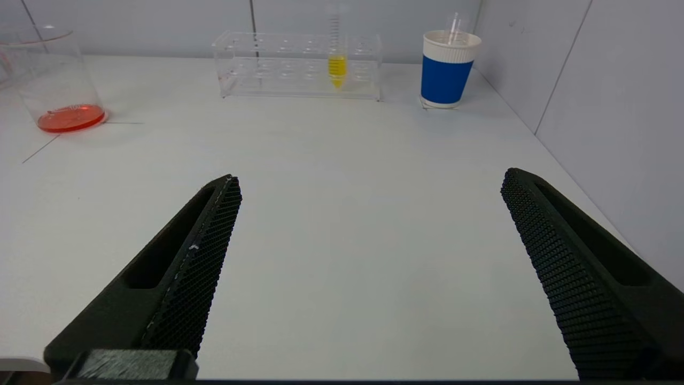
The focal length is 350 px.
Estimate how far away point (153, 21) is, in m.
0.62
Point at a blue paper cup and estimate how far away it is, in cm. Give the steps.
Location: (447, 59)
Opposite edges: (448, 107), (452, 44)
Size in the image = sqrt((452 - 448)^2 + (107 - 44)^2) = 63 px
Real size: about 8.9 cm
Distance = focal length * real size / size in the image = 350 * 8.9 / 63 = 49.4 cm
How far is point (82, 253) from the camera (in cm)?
27.2
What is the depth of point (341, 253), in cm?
28.0
